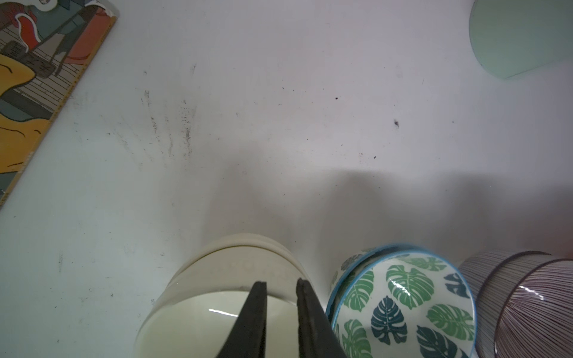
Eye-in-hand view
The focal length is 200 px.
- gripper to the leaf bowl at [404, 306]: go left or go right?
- Right
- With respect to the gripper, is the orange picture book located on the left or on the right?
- Left
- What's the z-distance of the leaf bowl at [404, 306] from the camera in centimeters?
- Approximately 19.5 centimetres
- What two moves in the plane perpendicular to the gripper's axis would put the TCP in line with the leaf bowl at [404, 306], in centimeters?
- Right by 11.9 centimetres, down by 10.6 centimetres
